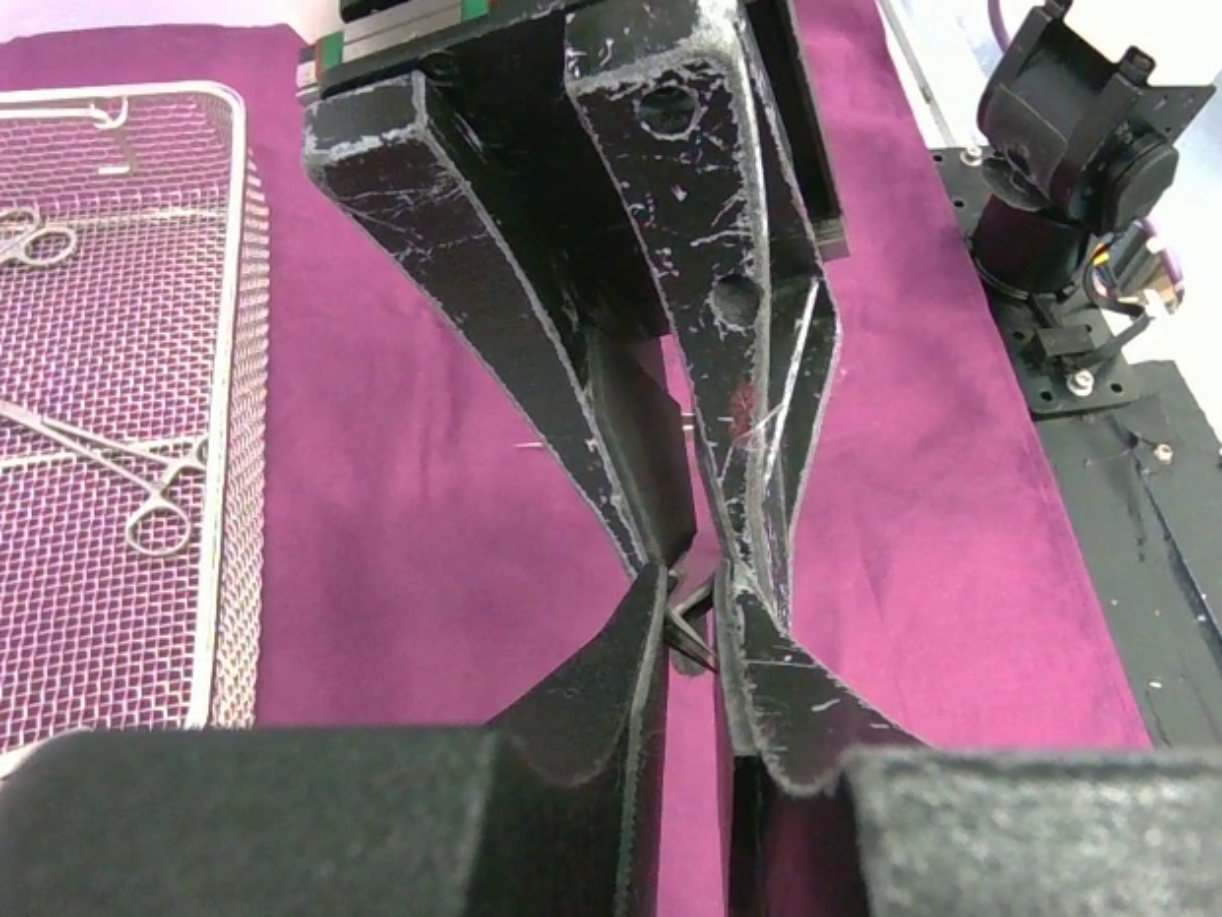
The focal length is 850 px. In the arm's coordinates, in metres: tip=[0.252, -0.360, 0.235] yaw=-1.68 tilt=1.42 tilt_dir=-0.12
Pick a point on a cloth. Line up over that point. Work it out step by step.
Cloth: pixel (443, 579)
Spot straight below the gripper: (689, 629)
Offset right in the picture: about -0.103 m
Offset up in the picture: about 0.092 m
Picture right, in the arm's axes = (cos(yaw), sin(yaw)) = (cos(-1.68), sin(-1.68)) = (-0.109, -0.994)
Picture up, in the arm's axes = (-sin(yaw), cos(yaw)) = (0.994, -0.109)
Move = offset right * picture right + offset up * picture up = -0.103 * (-0.109, -0.994) + 0.092 * (0.994, -0.109) = (0.103, 0.092) m
Target = tip + move = (0.252, -0.360) + (0.103, 0.092) = (0.355, -0.268) m
Distance to move = sqrt(0.103^2 + 0.092^2) = 0.138 m
Already lined up (within 0.02 m)? 0.138 >= 0.02, so no
